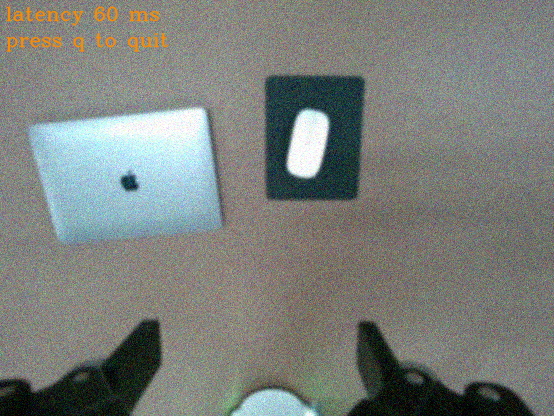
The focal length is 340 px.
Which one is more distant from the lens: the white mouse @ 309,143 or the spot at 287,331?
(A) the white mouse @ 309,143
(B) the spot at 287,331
B
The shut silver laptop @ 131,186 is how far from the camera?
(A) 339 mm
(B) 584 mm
B
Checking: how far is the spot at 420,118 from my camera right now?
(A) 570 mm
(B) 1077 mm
A
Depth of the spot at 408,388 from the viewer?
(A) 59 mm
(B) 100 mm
B
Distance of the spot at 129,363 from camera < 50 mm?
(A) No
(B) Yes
A
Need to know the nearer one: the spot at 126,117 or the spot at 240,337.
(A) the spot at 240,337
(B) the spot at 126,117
B
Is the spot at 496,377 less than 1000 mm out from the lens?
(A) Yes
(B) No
A
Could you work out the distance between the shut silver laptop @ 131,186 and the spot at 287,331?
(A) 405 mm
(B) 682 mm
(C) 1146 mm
A
